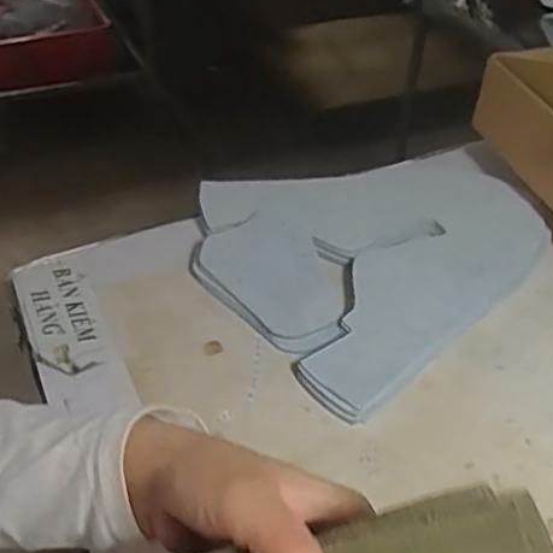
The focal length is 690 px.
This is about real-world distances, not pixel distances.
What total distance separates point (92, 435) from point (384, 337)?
0.258 metres

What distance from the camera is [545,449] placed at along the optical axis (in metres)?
0.441

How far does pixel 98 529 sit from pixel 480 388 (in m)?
0.286

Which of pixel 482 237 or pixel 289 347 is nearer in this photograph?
pixel 289 347

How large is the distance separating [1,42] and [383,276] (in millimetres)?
2431

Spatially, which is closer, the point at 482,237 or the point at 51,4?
the point at 482,237

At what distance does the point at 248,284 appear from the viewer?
1.723 ft

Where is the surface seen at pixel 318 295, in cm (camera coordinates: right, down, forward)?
(3.2, 1.4, 51.2)

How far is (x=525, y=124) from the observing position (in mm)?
579

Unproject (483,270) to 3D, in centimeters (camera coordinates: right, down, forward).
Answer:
(16.7, -0.5, 54.7)

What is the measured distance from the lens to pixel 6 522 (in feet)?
1.015

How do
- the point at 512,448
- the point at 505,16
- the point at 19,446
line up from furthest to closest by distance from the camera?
the point at 505,16, the point at 512,448, the point at 19,446

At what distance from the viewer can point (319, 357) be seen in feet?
1.544

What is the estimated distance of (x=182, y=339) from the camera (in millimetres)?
496

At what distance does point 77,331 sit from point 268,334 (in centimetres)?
13.7

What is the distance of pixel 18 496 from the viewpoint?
0.990 ft

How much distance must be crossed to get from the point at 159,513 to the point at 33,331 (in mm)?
273

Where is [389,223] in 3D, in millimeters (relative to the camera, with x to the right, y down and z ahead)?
(94, -44, 567)

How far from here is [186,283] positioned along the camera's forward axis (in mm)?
537

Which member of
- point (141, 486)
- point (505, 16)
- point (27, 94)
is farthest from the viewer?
point (27, 94)

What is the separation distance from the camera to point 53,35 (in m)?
2.535

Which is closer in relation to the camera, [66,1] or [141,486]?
[141,486]

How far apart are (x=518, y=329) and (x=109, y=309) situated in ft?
1.017
